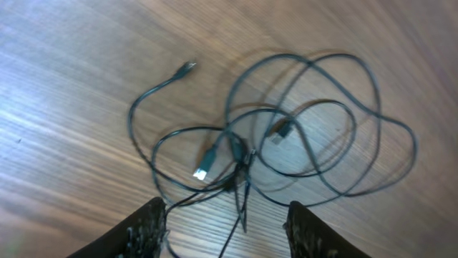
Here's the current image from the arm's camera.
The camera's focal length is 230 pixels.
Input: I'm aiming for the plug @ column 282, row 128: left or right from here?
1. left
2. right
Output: 2
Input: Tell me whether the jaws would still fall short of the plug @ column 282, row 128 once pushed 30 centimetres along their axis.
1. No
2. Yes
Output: 1
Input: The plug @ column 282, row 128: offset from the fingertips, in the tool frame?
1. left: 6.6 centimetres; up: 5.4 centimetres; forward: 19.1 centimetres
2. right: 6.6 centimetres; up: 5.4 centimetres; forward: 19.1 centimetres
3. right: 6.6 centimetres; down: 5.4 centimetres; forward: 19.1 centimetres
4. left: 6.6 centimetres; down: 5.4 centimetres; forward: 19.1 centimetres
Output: 3
